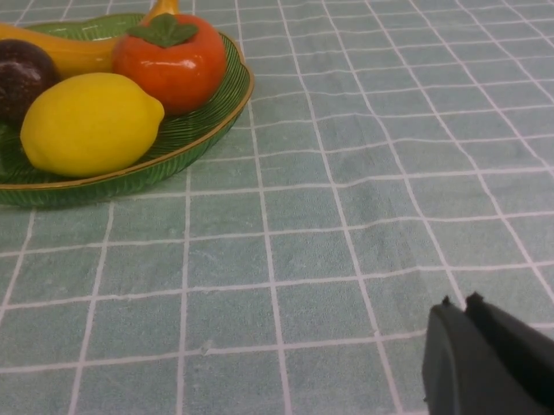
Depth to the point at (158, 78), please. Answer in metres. The point at (158, 78) sits about 0.364m away.
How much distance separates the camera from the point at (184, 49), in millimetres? About 372mm.
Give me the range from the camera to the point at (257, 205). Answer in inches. Close to 13.1in.
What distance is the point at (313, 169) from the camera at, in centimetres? About 35.9cm.
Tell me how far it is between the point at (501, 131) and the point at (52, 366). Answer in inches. 13.1in
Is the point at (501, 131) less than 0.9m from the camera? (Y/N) Y
